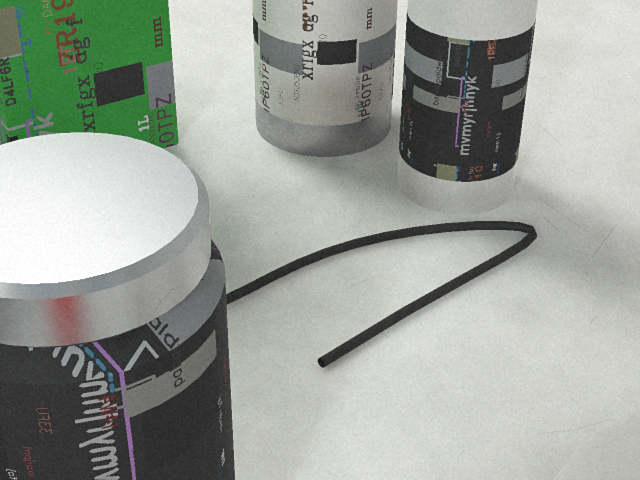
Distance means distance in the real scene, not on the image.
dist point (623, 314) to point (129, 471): 211mm.
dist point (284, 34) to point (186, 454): 241mm.
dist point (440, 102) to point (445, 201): 42mm.
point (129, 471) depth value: 220mm.
